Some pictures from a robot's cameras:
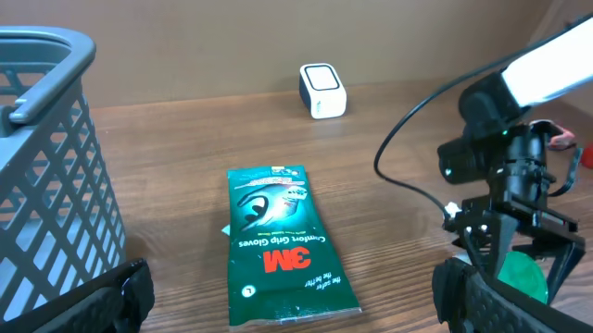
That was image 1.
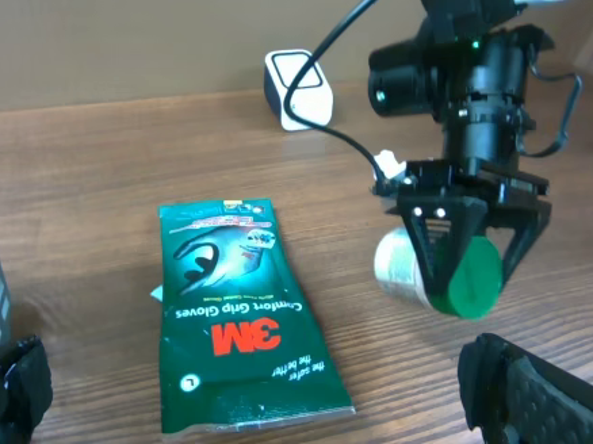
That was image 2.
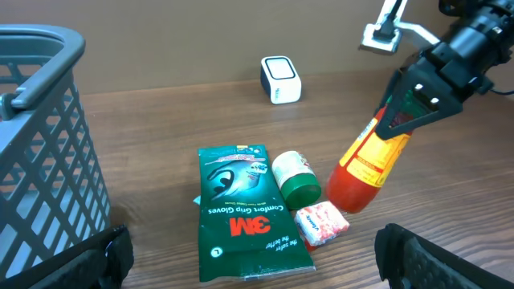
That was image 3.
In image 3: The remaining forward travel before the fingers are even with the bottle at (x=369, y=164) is 19.5 cm.
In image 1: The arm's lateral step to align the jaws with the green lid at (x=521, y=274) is 23.8 cm to the right.
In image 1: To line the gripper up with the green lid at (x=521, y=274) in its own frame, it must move 16.8 cm down.
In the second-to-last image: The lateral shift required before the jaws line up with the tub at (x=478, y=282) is 16.7 cm to the right.
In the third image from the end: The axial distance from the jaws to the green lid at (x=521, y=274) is 16.4 cm.
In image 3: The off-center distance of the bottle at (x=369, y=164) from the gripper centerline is 13.1 cm to the right.
